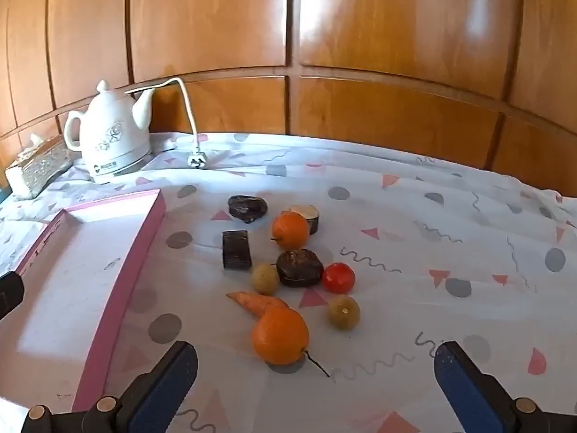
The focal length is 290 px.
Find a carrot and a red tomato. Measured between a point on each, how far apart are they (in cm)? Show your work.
Carrot: at (257, 300), depth ≈ 23.2 cm
Red tomato: at (338, 278), depth ≈ 25.3 cm
Offset across the image ≈ 6.9 cm
Depth offset = 25.3 - 23.2 = 2.1 cm
Total distance = √(offset across the image² + depth offset²) = √(6.9² + 2.1²) = 7.2 cm
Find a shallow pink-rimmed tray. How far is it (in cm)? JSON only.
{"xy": [133, 277], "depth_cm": 24.4}
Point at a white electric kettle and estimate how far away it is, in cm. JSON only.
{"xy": [110, 136], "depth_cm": 39.7}
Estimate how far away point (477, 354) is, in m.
0.212
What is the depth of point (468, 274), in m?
0.290
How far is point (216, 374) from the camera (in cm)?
19.0
